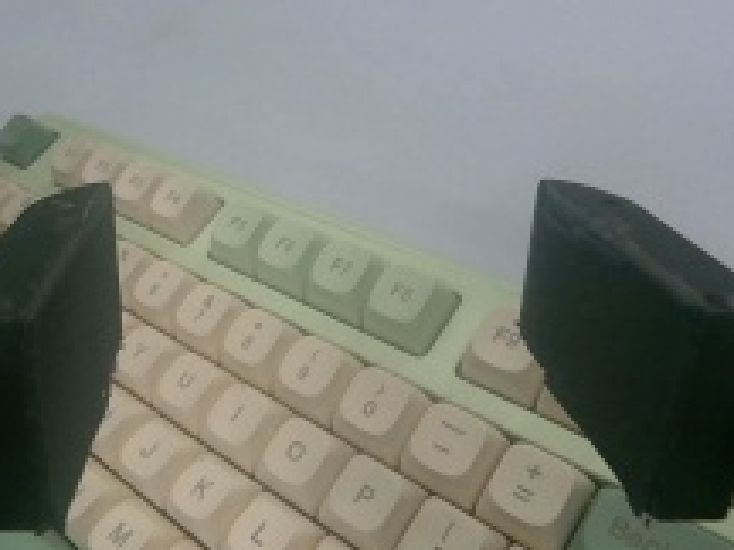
distance from camera to the surface at x=406, y=89 (centimetres)? 30.0 centimetres.
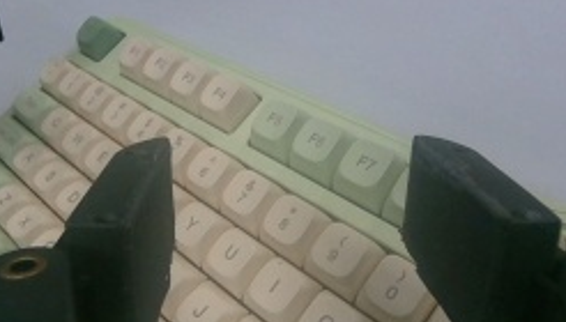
distance from camera to the surface at x=127, y=224 (centimetres)? 7.1 centimetres.
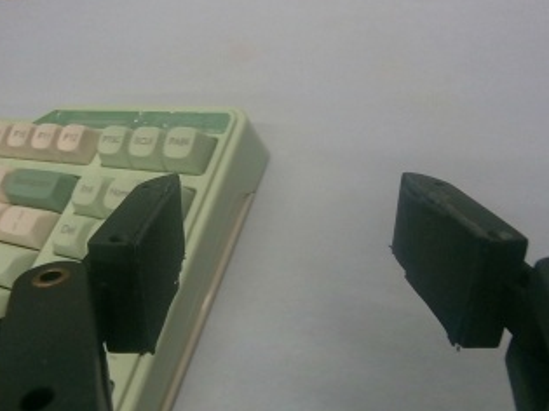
distance from camera to the surface at x=286, y=265 (centimetres)? 15.8 centimetres.
